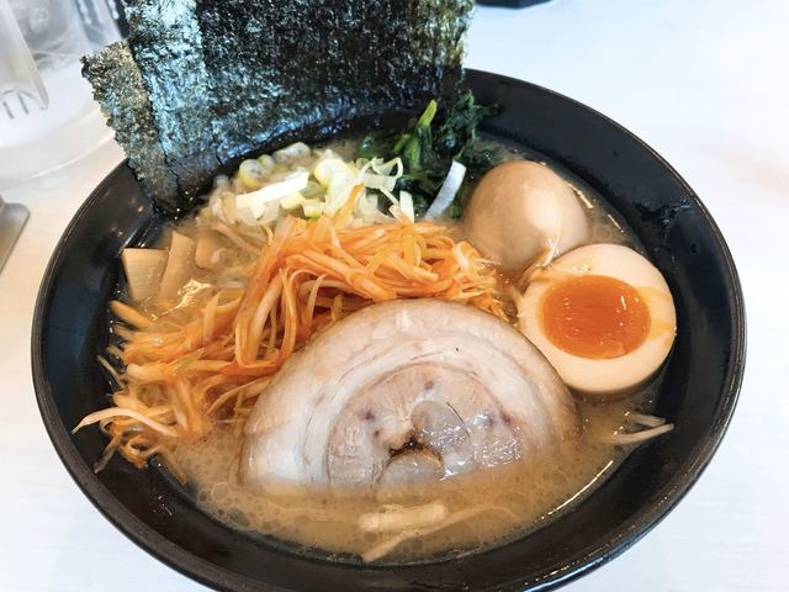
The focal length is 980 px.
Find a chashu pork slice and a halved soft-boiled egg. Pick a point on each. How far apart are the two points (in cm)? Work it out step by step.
Chashu pork slice: pixel (404, 401), depth ≈ 25.3 cm
Halved soft-boiled egg: pixel (600, 318), depth ≈ 28.6 cm
Offset in the image plane ≈ 6.1 cm
Depth offset = 28.6 − 25.3 = 3.3 cm
Straight-line distance = √(offset in the image plane² + depth offset²) = √(6.1² + 3.3²) = 6.9 cm
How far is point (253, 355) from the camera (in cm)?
27.0
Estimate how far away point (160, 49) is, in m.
0.30
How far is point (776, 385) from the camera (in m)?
0.30
